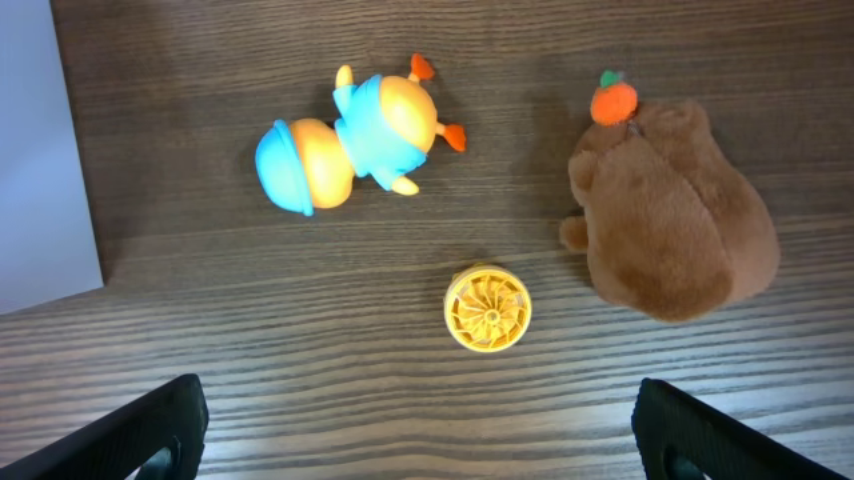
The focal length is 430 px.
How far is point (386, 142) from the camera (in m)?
0.224
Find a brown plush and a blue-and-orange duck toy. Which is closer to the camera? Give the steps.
Brown plush: pixel (674, 234), depth ≈ 18.9 cm
Blue-and-orange duck toy: pixel (312, 158), depth ≈ 22.6 cm
Depths: 18.9 < 22.6
Closer to the camera: brown plush
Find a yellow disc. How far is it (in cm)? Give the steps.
Location: (487, 299)
Edge pixels: (445, 308), (530, 308)
Size in the image = 530 - 445 = 85 px
Real size ≈ 5.0 cm
Depth = focal length · real size / size in the image = 430 · 5.0 / 85 = 25.3 cm
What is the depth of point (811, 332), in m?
0.280
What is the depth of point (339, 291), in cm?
27.5
